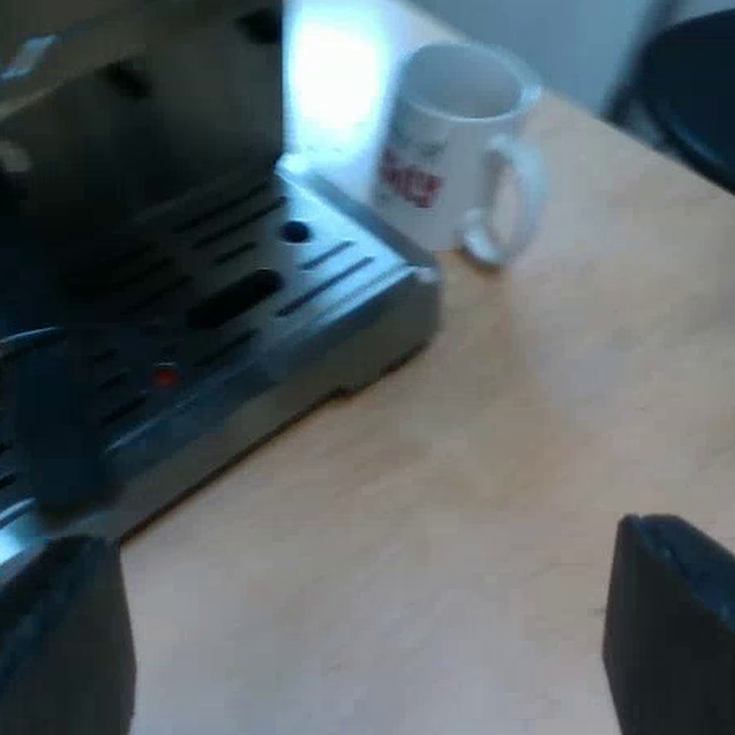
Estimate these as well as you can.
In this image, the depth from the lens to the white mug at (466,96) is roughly five hundred ninety-nine millimetres.
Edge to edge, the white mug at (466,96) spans eighty-nine millimetres.
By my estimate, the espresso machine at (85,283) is four hundred sixty-eight millimetres from the camera.
